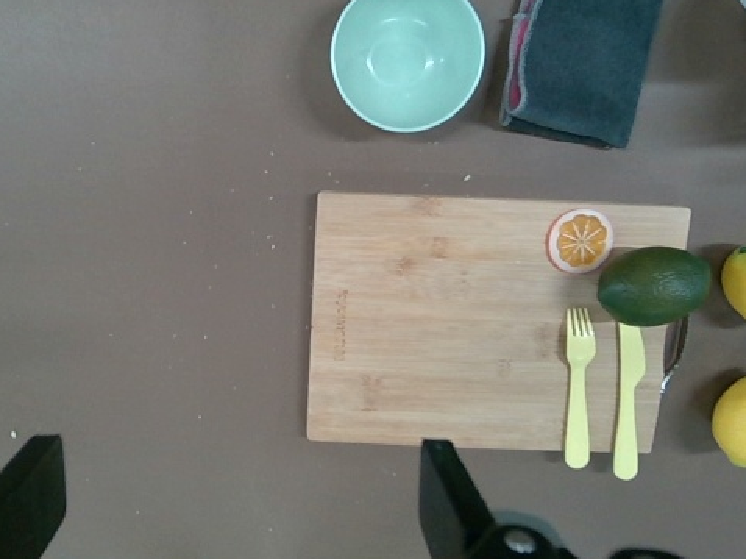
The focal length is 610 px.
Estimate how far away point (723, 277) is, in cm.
52.7
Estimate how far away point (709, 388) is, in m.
0.562
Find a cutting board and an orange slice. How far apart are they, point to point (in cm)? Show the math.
Cutting board: pixel (442, 297), depth: about 54.1 cm
Orange slice: pixel (581, 238), depth: about 52.3 cm
Difference in the image plane: about 12.9 cm
Depth difference = 54.1 - 52.3 = 1.8 cm
Total distance = sqrt(difference in the image plane^2 + depth difference^2) = sqrt(12.9^2 + 1.8^2) = 13.0 cm
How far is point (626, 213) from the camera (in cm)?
52.3
